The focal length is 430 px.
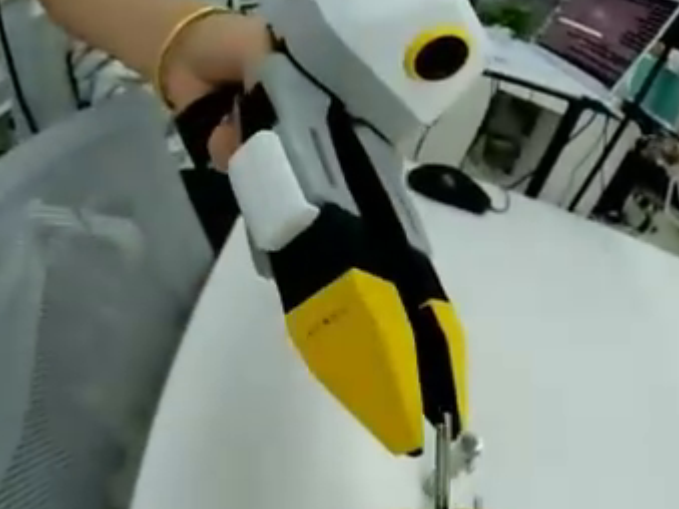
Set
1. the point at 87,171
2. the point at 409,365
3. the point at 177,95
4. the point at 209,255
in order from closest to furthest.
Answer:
the point at 409,365, the point at 177,95, the point at 87,171, the point at 209,255

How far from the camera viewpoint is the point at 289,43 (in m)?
0.144

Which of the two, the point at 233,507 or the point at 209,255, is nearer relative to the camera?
the point at 233,507

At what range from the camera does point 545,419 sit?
290mm

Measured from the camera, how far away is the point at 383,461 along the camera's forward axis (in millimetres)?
246

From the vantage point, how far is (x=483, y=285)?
1.337 feet

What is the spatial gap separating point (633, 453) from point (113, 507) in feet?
1.347

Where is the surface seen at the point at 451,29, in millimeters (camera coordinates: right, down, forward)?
(35, -83, 135)

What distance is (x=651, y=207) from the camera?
1.935 meters

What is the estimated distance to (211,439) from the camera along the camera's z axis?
23.8cm

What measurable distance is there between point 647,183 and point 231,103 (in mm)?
2454

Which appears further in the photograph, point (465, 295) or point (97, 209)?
point (465, 295)

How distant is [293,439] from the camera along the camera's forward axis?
0.817 feet

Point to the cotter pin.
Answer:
(441, 475)

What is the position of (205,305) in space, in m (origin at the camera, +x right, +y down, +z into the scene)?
(-0.106, 0.036, 0.322)

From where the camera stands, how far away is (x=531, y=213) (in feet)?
1.846

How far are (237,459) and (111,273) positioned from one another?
0.146 meters

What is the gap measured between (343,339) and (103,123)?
0.239 metres
